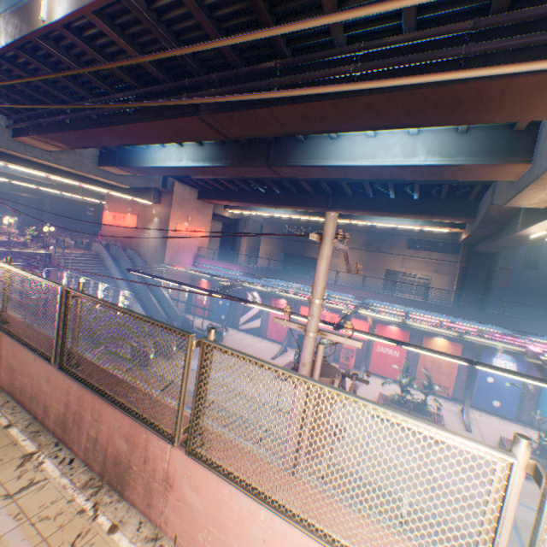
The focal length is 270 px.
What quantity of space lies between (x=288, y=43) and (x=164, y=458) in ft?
34.5

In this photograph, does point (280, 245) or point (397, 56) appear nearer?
point (397, 56)

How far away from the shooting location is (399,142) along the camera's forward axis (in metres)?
12.1

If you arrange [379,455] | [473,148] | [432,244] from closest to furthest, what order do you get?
[473,148], [379,455], [432,244]

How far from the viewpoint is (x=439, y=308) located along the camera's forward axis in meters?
21.6

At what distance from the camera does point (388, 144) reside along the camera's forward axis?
12305 mm

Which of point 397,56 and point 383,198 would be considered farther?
point 383,198

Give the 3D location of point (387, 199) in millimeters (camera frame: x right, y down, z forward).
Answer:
(9465, -6133, 22688)

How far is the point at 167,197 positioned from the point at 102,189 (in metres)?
6.33

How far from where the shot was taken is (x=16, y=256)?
22984 millimetres

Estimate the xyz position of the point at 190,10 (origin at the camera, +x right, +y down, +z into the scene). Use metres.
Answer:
(-2.26, -7.11, 7.40)

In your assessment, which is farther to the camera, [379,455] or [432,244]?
[432,244]

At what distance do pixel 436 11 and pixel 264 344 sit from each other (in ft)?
82.6

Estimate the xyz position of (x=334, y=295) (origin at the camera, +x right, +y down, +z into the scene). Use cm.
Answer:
(414, 148, 1855)

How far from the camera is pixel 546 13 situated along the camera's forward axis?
558 cm

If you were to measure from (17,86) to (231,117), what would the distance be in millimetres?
12066

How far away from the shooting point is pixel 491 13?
5992mm

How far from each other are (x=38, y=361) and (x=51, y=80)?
15.0m

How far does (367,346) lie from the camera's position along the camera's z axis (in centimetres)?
2272

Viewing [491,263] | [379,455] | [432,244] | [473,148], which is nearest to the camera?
[473,148]

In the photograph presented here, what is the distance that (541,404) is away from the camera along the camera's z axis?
18.6 metres

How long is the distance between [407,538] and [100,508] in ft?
37.9

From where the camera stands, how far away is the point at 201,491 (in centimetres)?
270
